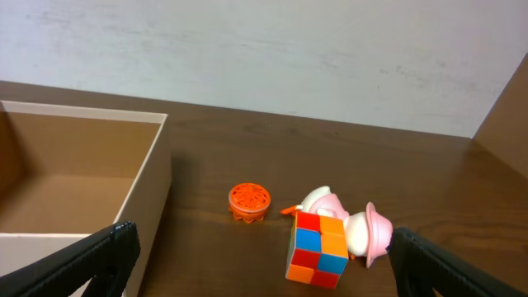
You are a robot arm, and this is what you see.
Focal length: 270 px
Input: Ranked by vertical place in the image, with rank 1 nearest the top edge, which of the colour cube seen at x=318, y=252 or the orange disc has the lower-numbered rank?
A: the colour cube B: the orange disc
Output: B
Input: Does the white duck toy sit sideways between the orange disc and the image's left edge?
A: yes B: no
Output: B
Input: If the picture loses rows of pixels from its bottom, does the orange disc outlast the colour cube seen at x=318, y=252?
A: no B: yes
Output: B
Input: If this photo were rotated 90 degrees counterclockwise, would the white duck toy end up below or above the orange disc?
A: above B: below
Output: A
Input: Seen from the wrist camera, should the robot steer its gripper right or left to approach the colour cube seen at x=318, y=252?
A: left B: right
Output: B
